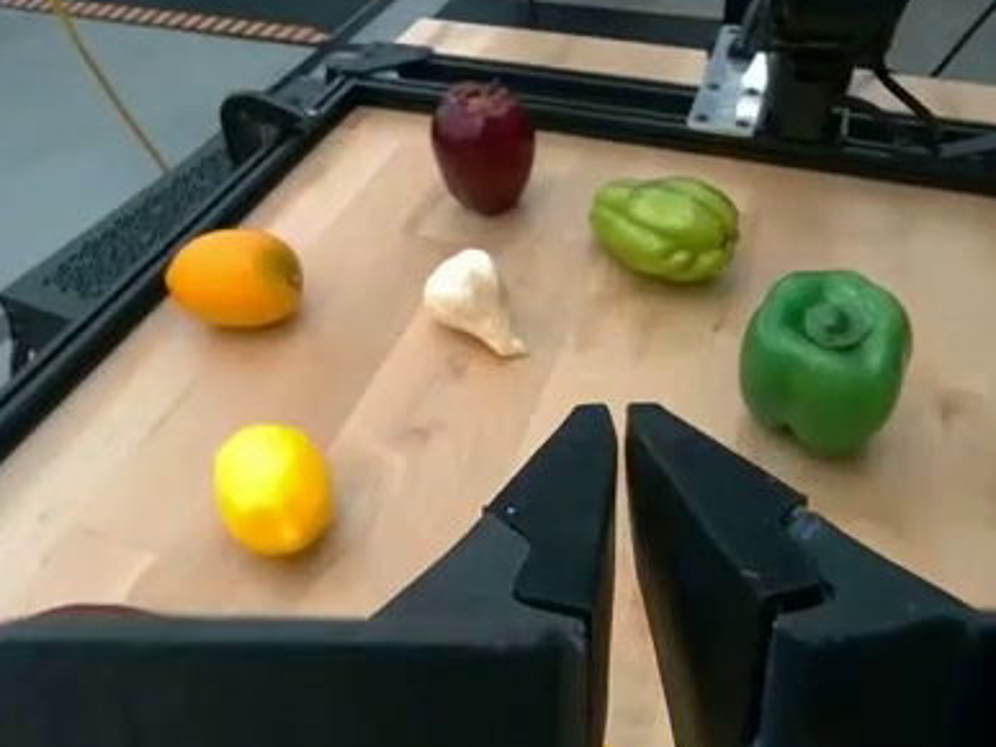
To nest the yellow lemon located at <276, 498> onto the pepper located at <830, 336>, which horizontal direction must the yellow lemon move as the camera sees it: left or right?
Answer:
Right
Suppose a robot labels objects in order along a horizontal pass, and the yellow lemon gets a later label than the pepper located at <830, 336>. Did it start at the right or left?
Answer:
Right
